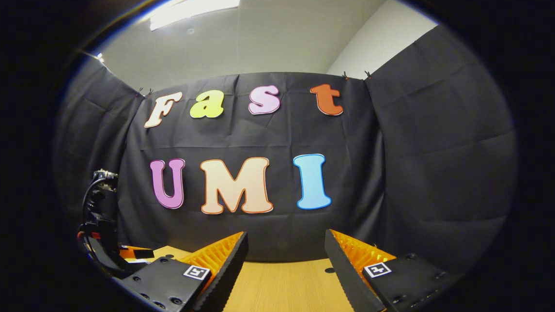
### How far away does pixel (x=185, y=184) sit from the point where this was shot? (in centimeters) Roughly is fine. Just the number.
73

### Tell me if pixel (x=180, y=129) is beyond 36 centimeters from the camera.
yes

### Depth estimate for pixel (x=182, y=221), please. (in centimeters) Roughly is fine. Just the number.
67

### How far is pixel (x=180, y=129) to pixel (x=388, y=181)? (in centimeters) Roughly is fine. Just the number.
131

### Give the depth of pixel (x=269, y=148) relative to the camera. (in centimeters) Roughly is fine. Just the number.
83

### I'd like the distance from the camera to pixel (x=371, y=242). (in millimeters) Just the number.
675

